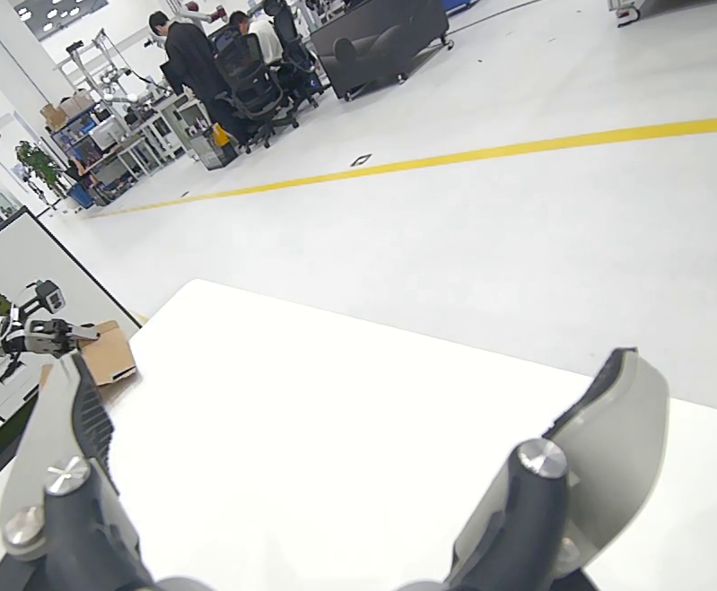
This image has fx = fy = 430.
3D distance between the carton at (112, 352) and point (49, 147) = 548 cm
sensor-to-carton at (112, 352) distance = 69 cm
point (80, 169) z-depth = 485 cm
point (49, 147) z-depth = 474 cm
